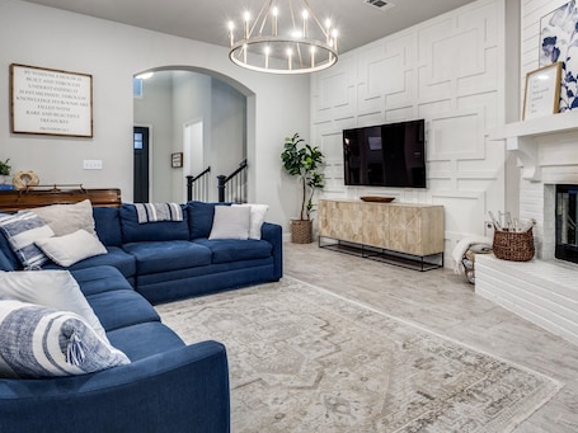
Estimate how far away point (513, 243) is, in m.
3.37
